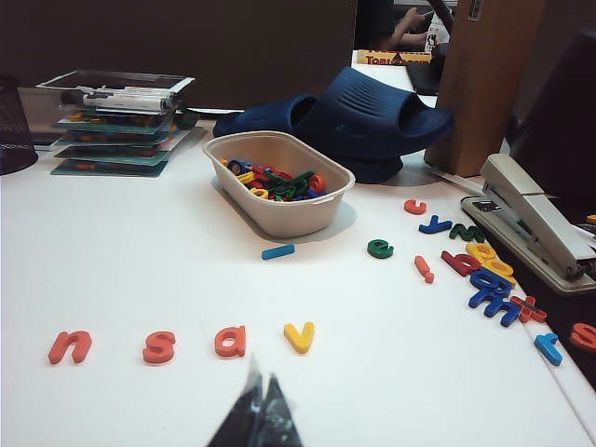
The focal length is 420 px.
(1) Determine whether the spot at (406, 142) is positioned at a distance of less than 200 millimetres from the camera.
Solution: no
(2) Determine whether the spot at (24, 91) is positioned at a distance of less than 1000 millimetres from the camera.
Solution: yes
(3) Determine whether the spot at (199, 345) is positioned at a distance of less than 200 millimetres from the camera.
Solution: no
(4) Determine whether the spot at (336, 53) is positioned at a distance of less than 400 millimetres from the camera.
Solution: no
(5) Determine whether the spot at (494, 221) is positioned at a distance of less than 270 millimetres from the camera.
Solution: no
